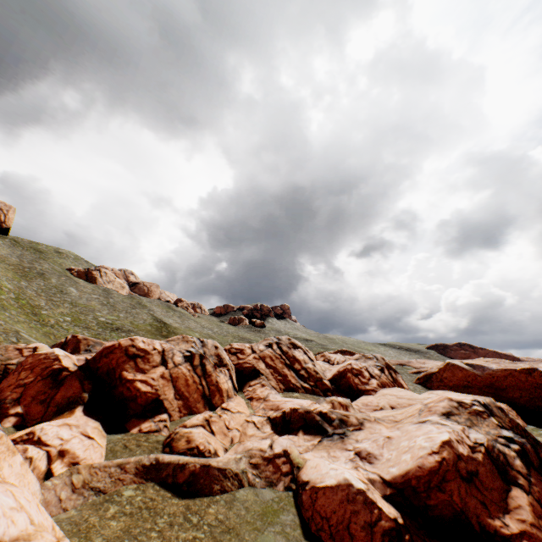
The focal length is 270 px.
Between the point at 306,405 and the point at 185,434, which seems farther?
the point at 306,405

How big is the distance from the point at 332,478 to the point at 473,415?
12.2 metres

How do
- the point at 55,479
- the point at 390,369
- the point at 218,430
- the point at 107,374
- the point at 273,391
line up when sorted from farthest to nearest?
the point at 390,369, the point at 273,391, the point at 107,374, the point at 218,430, the point at 55,479

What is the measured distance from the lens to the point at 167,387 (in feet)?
81.4

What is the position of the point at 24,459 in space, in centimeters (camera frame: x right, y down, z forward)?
(-1354, 1033, 1486)

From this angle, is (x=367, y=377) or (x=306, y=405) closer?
(x=306, y=405)

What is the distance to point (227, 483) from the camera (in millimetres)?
16562

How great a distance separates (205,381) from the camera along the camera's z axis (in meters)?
28.2

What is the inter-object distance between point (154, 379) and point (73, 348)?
49.3ft

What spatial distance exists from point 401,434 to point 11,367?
111 feet

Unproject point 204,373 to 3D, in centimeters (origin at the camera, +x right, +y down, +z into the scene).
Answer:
(-705, 1081, 2872)

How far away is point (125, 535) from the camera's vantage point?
12609 millimetres

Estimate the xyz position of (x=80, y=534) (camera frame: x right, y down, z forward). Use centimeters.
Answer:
(-871, 1203, 1236)

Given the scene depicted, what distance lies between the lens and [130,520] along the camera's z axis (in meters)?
13.4

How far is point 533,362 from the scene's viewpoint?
65.8 metres

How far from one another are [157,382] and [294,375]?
19951 millimetres

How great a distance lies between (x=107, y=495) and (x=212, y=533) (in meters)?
6.23

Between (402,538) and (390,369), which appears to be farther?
(390,369)

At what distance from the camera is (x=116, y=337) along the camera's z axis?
151 feet

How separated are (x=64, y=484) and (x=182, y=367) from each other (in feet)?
42.9

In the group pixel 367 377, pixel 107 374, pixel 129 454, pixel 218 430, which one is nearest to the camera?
pixel 129 454

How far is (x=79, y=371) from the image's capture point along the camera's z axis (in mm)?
23750

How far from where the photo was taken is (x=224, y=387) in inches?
1172
